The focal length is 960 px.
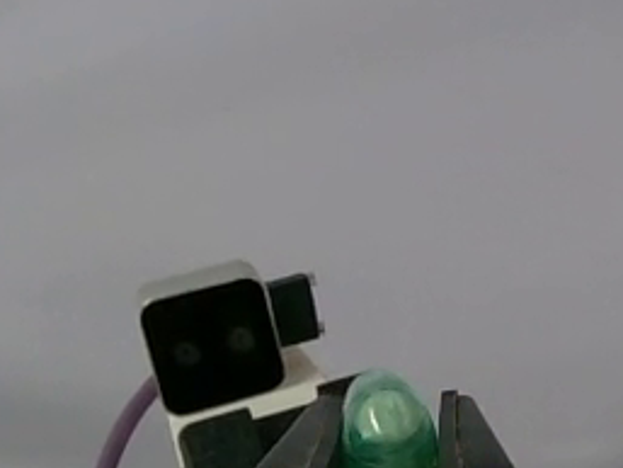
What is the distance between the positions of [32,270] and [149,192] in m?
0.10

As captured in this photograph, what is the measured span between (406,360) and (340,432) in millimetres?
616

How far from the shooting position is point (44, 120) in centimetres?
68.9

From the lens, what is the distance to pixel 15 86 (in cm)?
68.5

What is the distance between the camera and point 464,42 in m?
0.69

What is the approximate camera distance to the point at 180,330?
0.31 metres

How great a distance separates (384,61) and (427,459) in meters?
0.59

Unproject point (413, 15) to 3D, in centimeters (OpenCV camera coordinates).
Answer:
(7.4, -15.5, 69.3)

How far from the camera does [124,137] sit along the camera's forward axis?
0.69m

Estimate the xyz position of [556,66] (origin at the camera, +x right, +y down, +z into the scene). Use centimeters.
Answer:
(17.9, -12.2, 69.3)

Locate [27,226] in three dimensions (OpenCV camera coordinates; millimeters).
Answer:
(-196, -4, 701)

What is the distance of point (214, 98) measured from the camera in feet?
2.25

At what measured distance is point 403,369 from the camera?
0.74 m

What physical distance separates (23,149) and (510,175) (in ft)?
1.13

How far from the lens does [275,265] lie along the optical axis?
2.377 ft

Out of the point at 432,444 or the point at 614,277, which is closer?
the point at 432,444

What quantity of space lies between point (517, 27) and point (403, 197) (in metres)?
0.15

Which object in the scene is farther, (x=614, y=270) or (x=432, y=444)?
(x=614, y=270)

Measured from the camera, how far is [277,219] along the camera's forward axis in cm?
71.7

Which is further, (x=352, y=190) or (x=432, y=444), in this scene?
(x=352, y=190)

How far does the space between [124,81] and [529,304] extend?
1.102ft
